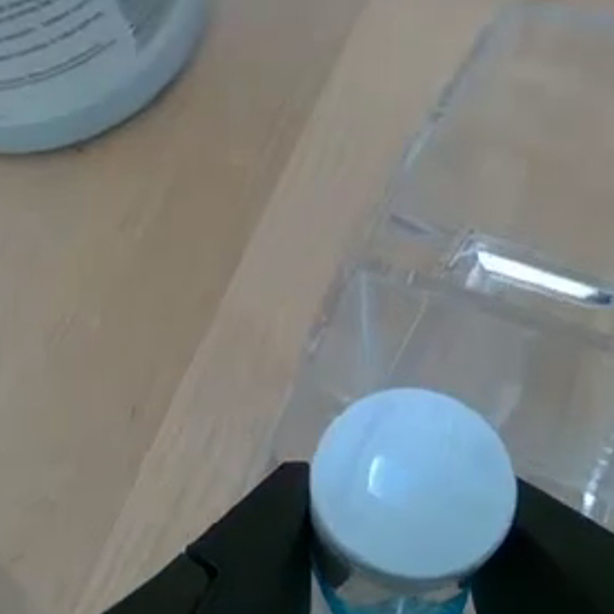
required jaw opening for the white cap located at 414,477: 2.1cm.
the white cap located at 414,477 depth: 7.6cm.
